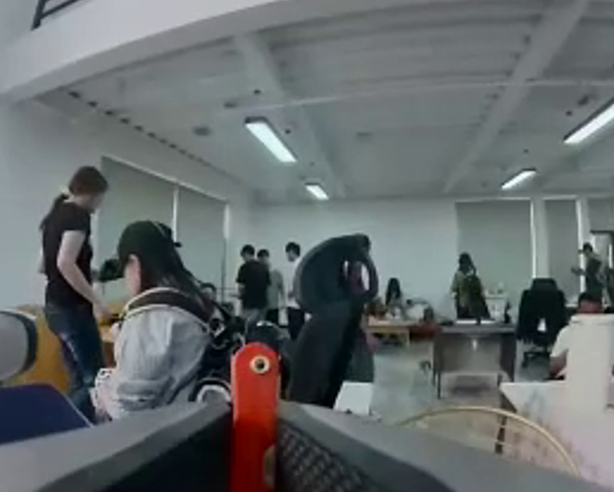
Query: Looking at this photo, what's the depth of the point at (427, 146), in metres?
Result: 4.326 m
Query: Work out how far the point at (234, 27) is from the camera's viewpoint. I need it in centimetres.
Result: 170.7 cm
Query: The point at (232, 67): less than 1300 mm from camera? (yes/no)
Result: no
